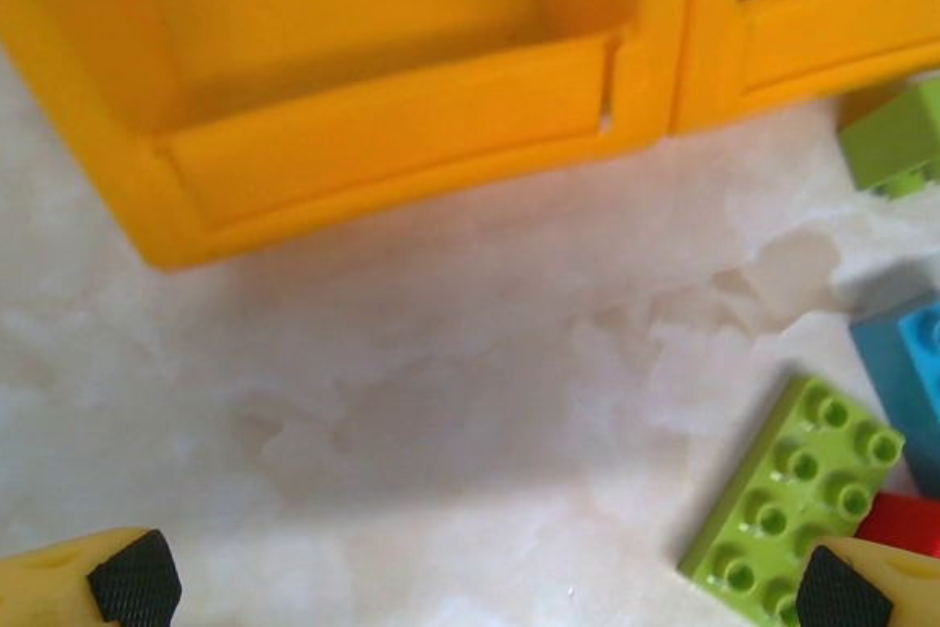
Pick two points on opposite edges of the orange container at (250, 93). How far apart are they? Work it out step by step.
True size ≈ 12.2 cm
Edge pixels: (43, 103), (671, 103)
Size in pixels = 671 - 43 = 628 px
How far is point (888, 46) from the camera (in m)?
0.15
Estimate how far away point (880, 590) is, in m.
0.08
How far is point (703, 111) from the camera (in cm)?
14.6
